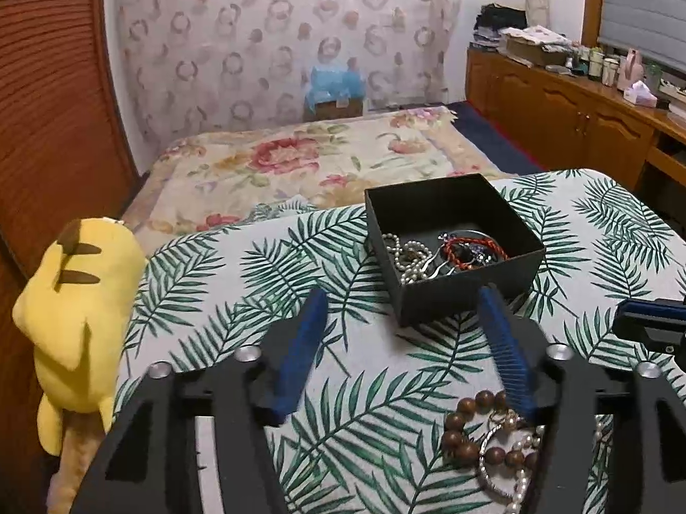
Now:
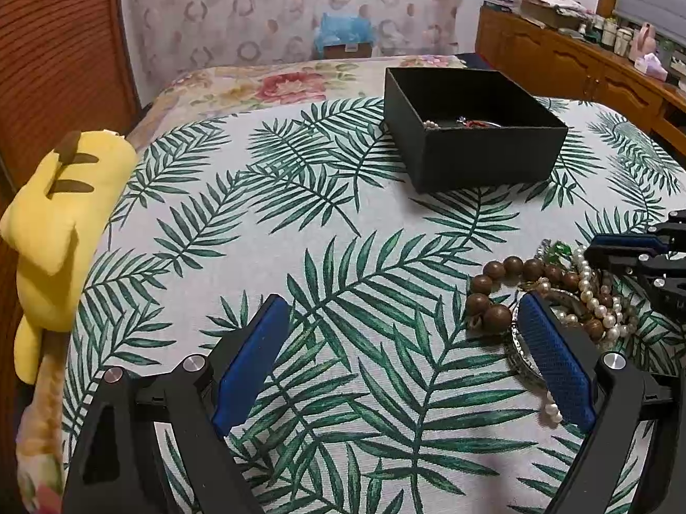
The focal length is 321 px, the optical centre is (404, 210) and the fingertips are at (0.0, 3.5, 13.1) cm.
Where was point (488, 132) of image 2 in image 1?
[463, 274]
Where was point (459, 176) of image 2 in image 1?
[440, 306]
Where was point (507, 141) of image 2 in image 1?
[483, 276]
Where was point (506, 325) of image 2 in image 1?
[474, 457]
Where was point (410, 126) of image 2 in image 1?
[388, 268]
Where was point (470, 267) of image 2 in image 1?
[448, 401]
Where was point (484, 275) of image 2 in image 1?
[457, 412]
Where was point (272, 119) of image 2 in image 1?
[262, 239]
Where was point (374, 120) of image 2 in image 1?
[359, 237]
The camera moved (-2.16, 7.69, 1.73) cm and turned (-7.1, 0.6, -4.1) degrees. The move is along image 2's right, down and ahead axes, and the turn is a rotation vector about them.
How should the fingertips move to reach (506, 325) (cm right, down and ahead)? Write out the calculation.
Match in image 1: (474, 457)
Lens distortion: too large to triangulate
Estimated depth ≈ 15.4 cm
Right of the camera ≈ 5.3 cm
Down from the camera ≈ 6.0 cm
From the fingertips = (right, down, depth) − fingertips = (5.3, 6.0, 15.4) − (0.0, 3.5, 13.1) = (5.3, 2.5, 2.3) cm
Between the fingers? no
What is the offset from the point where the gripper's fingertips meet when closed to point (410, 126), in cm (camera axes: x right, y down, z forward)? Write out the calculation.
Match in image 1: (388, 268)
Lens distortion: small
Without the rotation = (388, 268) rotated by (7.1, -0.6, 4.1) degrees = (382, 226)
Disparity in y = 226 − 126 = 100 px
Pixels from centre = 226 − 210 = 16 px
Depth = (focal length × move down − pixels from centre × move ahead) ÷ disparity = (321 × 7.69 − 16 × 1.73) ÷ 100 = (2468.49 − 27.68) ÷ 100 = 2440.81 ÷ 100 = 24.4 cm
Right of the camera = (x − centre x) × depth ÷ focal length = (410 − 404) × 24.4 ÷ 321 = 0.5 cm
Down from the camera = (y − centre y) × depth ÷ focal length = (126 − 210) × 24.4 ÷ 321 = -6.4 cm
From the fingertips = (right, down, depth) − fingertips = (0.5, -6.4, 24.4) − (0.0, 3.5, 13.1) = (0.5, -9.9, 11.3) cm
Between the fingers? no
